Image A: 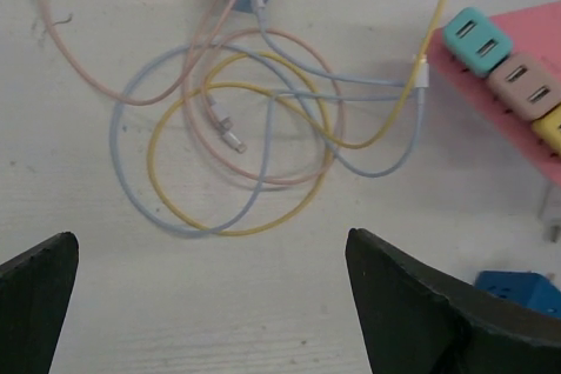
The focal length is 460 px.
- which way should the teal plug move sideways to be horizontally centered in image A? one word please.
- left
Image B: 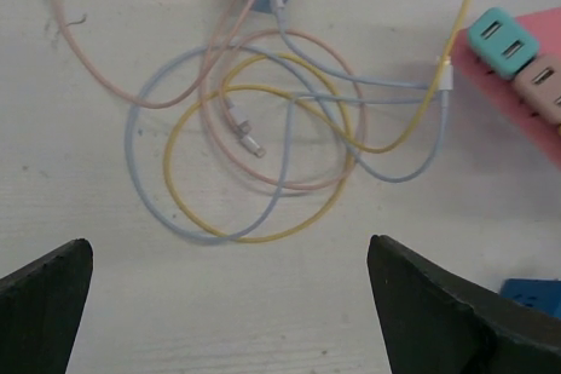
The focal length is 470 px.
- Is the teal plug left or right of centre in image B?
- right
